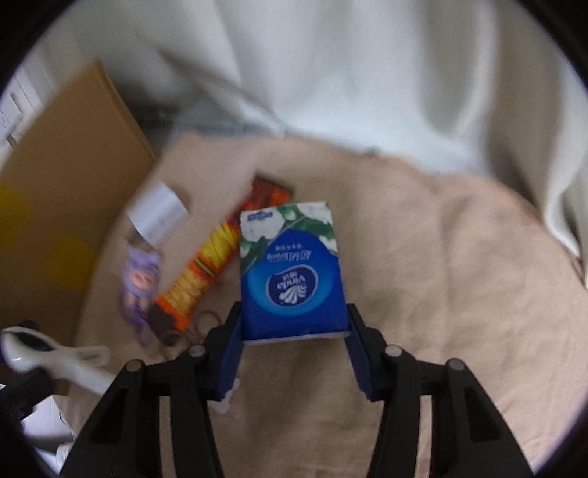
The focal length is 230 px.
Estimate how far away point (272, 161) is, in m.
0.194
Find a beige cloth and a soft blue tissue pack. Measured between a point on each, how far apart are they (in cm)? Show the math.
Beige cloth: pixel (454, 266), depth ≈ 13.3 cm
Soft blue tissue pack: pixel (293, 296), depth ≈ 10.8 cm
Gap in the image plane ≈ 11.5 cm
Depth gap = 13.3 − 10.8 = 2.5 cm
Total distance = √(gap in the image plane² + depth gap²) = √(11.5² + 2.5²) = 11.8 cm
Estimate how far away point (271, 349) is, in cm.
12.9
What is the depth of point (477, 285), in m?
0.124
